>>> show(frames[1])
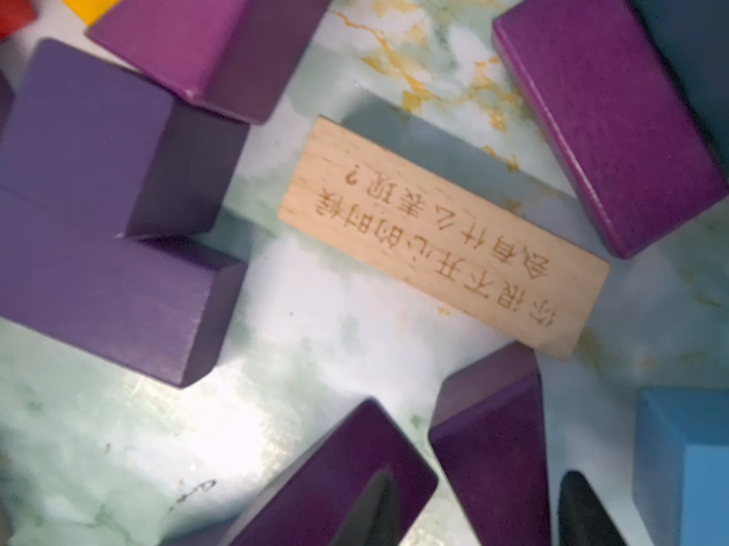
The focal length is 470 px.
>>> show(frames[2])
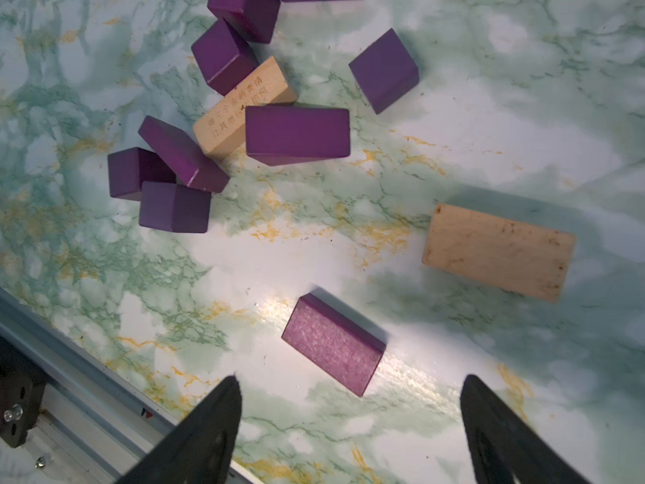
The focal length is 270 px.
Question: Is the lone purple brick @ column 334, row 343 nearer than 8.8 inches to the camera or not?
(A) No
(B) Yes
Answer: (B)

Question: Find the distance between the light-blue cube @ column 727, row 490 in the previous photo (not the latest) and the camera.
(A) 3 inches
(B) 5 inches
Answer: (A)

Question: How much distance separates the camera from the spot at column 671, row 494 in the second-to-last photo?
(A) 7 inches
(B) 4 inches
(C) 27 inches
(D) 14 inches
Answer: (B)

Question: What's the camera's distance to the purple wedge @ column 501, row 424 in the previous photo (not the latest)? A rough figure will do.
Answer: 4 inches

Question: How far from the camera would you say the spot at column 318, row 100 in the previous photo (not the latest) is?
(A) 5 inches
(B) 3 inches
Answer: (A)

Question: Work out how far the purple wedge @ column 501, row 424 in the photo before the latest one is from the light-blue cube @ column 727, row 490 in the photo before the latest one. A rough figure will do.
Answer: 2 inches

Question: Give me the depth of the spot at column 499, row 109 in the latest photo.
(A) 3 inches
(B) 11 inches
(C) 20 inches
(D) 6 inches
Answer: (D)

